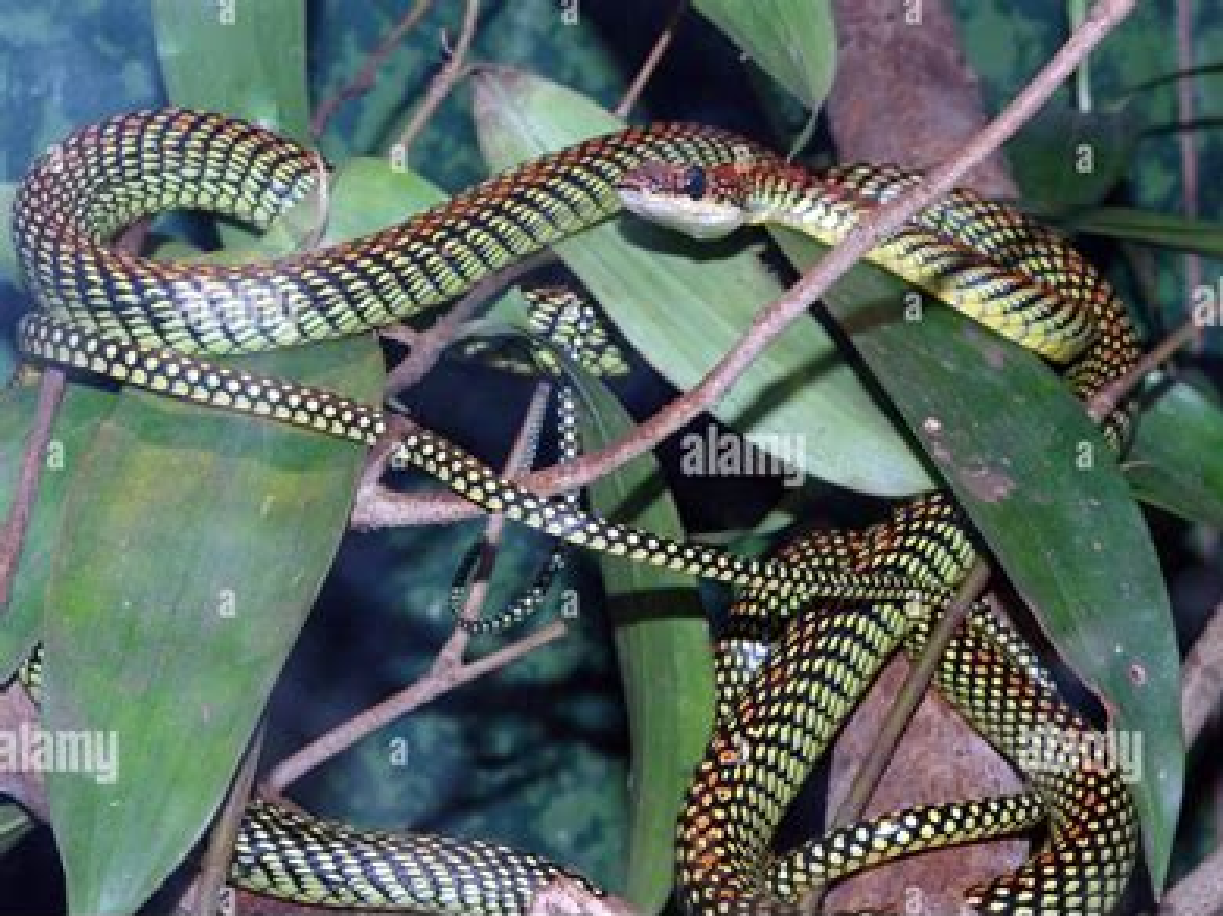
> Would you say the green leaf located at x=192, y=588 lies more than 230 millimetres from where the camera is? (Y/N)
Y.
> What's the distance from my viewpoint to the spot at pixel x=1052, y=559? Report lengths in mm. A rough figure will do. Don't use digits.
Five hundred fifty-one millimetres.
> Compare the depth of the spot at pixel x=1039, y=252 and the large green leaf located at x=1036, y=509. Which is farther?
The spot at pixel x=1039, y=252.
> what depth is the twig located at x=440, y=663 at
Report lengths in mm. A rough figure will do. Don't use digits.
Five hundred eighty-eight millimetres.
